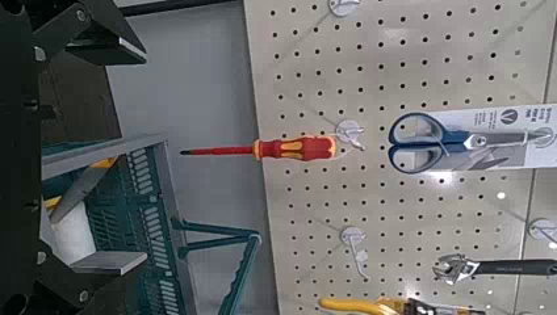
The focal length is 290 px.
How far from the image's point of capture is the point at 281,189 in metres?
0.46

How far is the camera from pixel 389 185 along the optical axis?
0.44 m

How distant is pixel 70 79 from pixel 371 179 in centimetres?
48.0

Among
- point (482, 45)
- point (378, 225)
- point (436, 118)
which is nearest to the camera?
point (436, 118)

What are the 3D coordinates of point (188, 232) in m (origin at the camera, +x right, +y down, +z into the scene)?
(-0.174, 0.137, 0.540)

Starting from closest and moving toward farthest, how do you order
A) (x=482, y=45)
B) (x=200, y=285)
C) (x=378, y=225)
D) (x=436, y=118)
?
(x=436, y=118), (x=482, y=45), (x=378, y=225), (x=200, y=285)

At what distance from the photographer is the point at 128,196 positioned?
395 millimetres

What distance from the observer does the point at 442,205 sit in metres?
0.44

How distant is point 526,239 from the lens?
0.44 metres

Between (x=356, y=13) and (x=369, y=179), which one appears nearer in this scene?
(x=356, y=13)

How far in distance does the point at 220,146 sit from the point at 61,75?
25.1 centimetres

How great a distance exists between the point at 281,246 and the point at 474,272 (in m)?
0.28

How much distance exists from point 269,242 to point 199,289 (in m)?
0.19

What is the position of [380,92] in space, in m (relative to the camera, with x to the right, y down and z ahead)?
(0.143, -0.098, 0.407)

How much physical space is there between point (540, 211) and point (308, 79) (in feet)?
1.32

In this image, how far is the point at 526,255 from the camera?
1.467 feet

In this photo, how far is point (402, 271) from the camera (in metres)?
0.48

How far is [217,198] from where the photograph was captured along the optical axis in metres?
0.52

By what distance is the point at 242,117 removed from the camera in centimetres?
47.6

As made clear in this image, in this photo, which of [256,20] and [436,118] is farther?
[256,20]

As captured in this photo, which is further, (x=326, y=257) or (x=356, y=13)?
(x=326, y=257)

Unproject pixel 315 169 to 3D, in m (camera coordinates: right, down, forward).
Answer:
(0.056, 0.014, 0.447)

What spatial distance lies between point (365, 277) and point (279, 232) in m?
0.17
